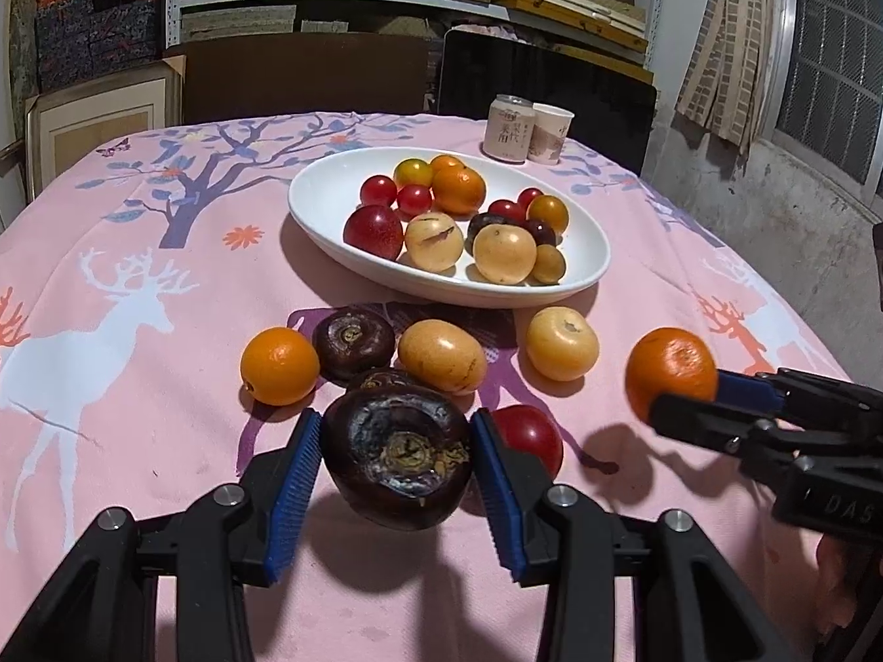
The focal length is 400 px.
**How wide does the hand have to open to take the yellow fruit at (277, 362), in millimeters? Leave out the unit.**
35

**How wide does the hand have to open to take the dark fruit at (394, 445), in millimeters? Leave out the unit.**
41

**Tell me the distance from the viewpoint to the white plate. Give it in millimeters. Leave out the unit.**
325

